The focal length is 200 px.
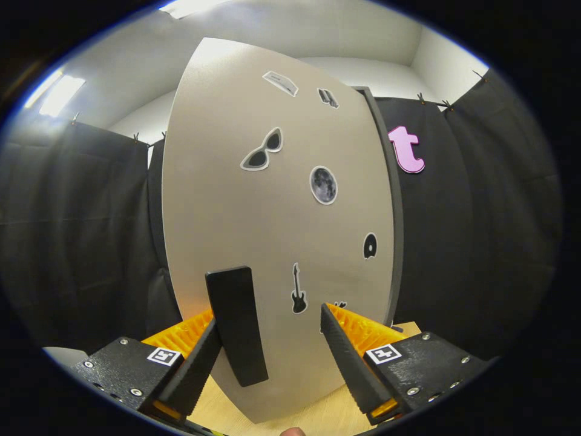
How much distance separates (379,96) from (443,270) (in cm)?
106.6

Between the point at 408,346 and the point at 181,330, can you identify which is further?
the point at 181,330

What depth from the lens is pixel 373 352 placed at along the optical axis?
65 millimetres

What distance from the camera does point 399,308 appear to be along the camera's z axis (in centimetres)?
72.6

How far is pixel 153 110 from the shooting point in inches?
49.03

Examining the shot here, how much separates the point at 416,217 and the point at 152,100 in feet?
8.17

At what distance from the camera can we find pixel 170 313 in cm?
82.7

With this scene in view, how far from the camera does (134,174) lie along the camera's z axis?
33.37 inches

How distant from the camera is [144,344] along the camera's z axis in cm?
5.8

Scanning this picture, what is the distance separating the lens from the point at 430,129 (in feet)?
2.21

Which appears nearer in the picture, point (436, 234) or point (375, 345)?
point (375, 345)

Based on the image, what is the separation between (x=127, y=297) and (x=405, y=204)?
1.40m

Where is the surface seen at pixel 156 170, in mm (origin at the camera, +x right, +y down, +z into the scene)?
(-778, -332, 941)

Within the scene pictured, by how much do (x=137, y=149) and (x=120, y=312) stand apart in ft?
3.49

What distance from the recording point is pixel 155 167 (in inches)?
37.20

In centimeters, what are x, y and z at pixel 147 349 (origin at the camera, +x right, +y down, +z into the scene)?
(-6.8, 7.3, 5.5)

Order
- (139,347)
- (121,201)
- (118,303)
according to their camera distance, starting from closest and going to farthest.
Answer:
(139,347)
(118,303)
(121,201)
